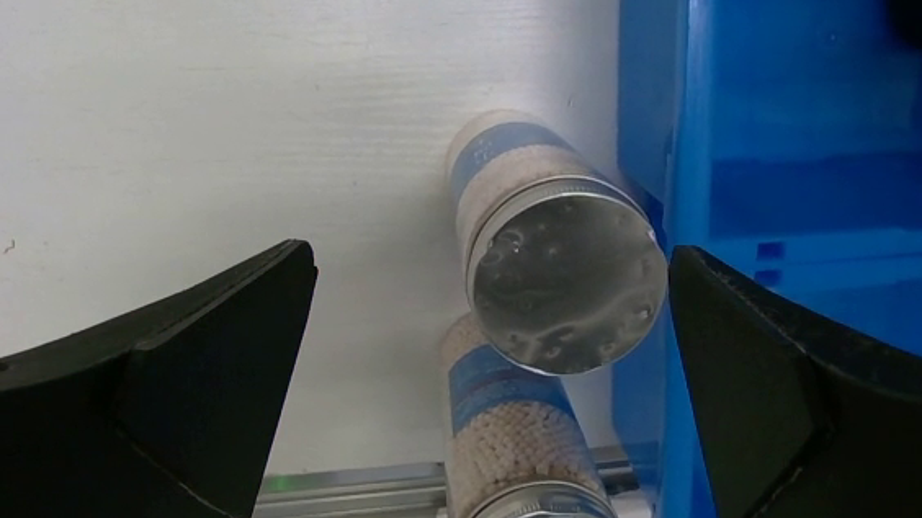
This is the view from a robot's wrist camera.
[INFO] fingertips to the silver-capped bottle at (x=564, y=280): 0.04 m
